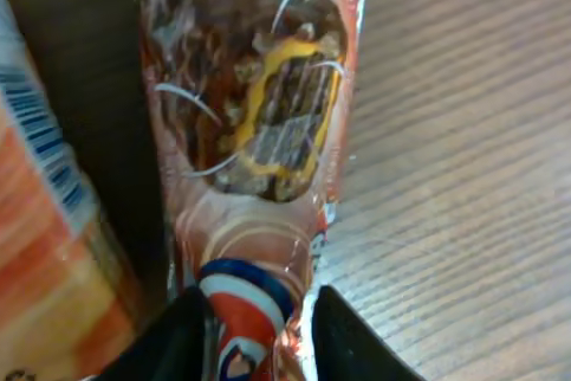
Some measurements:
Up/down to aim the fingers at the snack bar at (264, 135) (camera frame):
Up.
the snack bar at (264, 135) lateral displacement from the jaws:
3 mm to the right.
